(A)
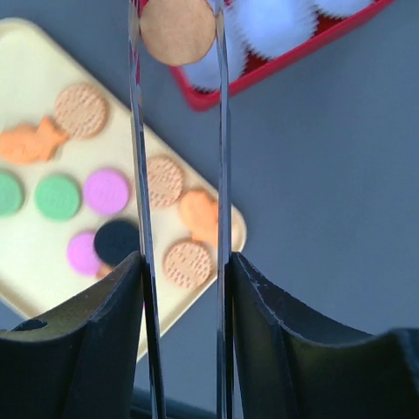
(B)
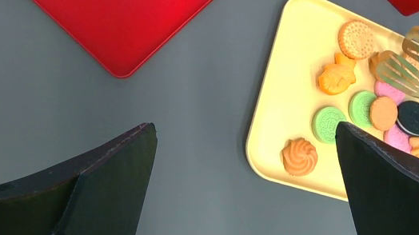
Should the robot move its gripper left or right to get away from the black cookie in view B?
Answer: left
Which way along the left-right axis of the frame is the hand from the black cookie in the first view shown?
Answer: right
